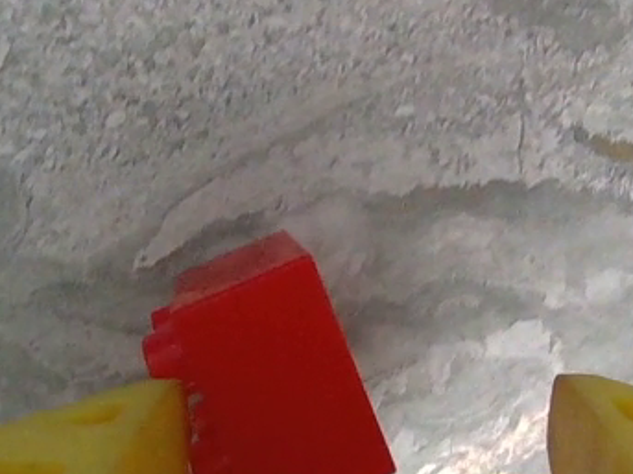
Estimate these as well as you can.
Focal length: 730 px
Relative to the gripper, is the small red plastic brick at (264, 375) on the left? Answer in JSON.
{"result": true}

